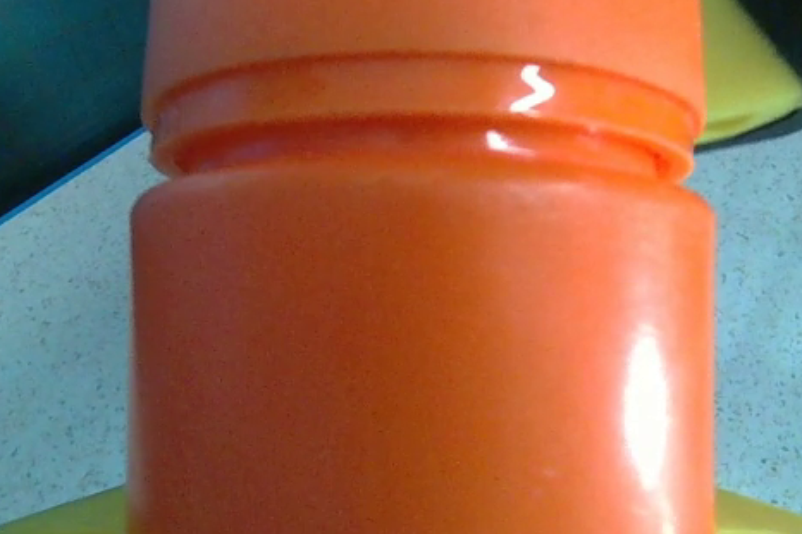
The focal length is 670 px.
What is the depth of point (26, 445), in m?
0.362
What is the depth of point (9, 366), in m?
0.401
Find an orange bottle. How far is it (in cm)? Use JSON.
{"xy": [422, 443], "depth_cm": 4.6}
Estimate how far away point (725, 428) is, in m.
0.348
